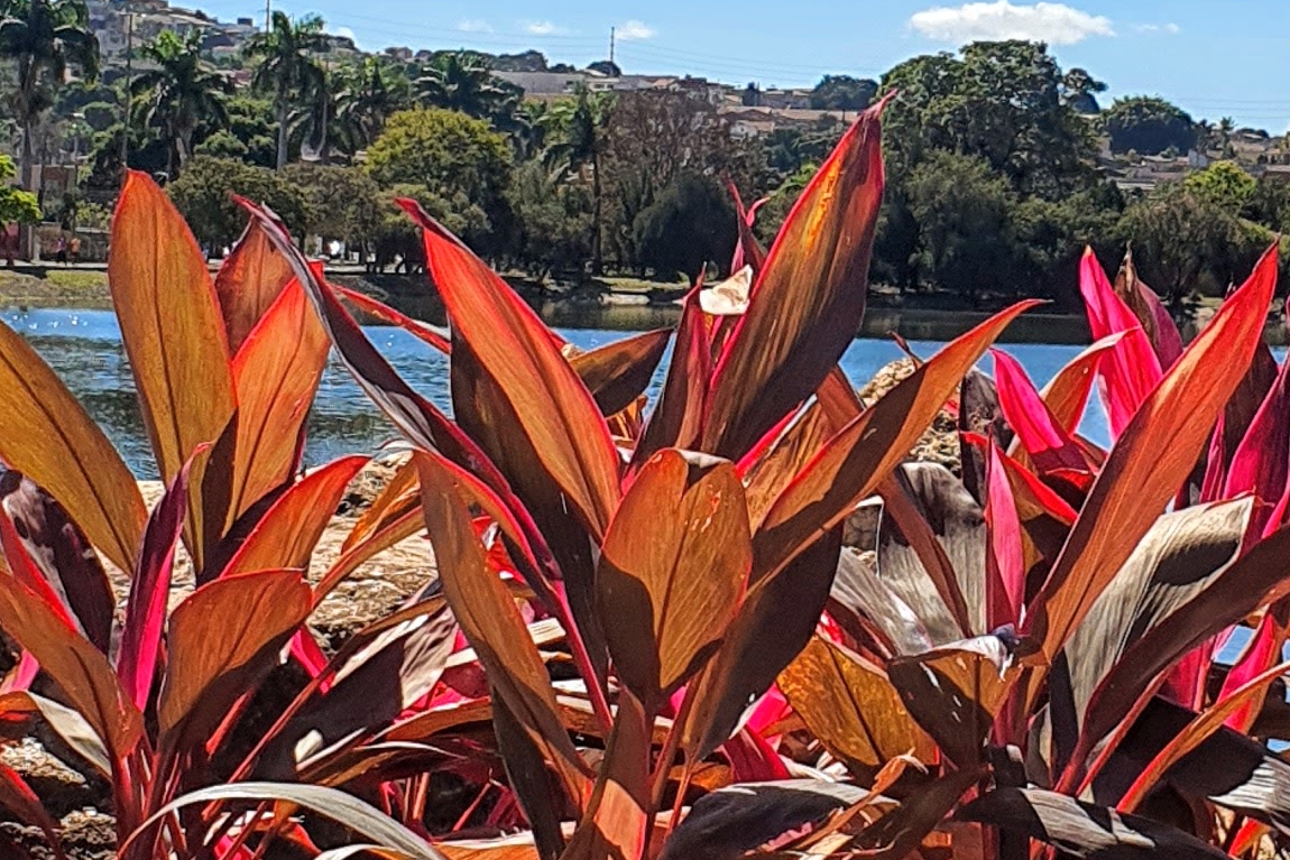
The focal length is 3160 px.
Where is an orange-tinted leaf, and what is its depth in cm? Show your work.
Location: (1158, 453)
Opposite edges: (1046, 639), (1277, 256)
Size in the image = √((1277 − 1046)² + (639 − 256)²) = 447 px
True size ≈ 27.5 cm
Depth = focal length × true size / size in the image = 3160 × 27.5 / 447 = 194.4 cm
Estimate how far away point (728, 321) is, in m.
2.027
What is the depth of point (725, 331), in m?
2.017
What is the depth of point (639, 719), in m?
1.821
